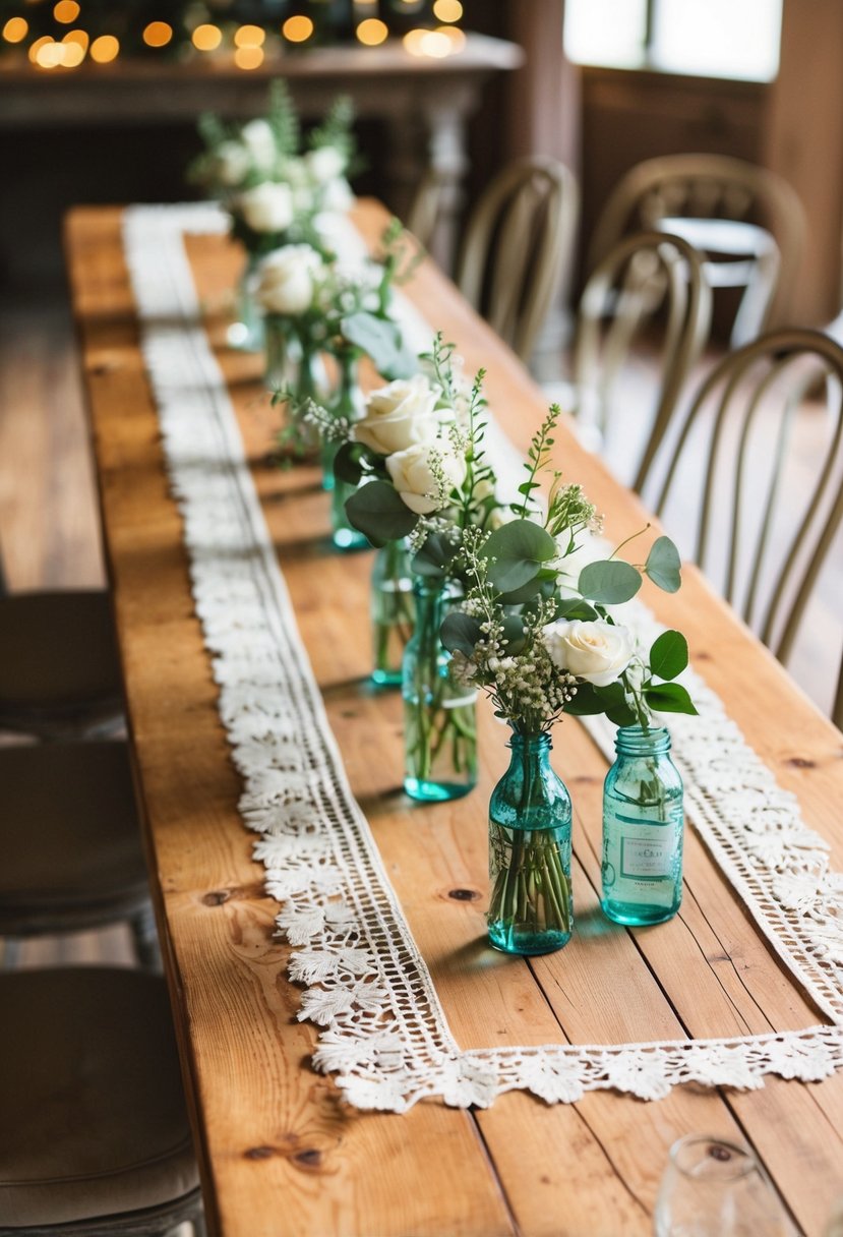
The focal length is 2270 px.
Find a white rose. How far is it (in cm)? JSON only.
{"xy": [590, 650], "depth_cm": 149.6}
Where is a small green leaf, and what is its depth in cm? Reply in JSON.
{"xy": [517, 553], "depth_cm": 155.3}
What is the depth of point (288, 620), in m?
2.111
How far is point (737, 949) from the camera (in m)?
1.587
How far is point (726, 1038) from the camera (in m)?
1.502
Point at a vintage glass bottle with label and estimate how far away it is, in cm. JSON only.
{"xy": [643, 830], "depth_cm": 158.4}
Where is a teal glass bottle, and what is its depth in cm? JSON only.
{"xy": [436, 705], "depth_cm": 177.2}
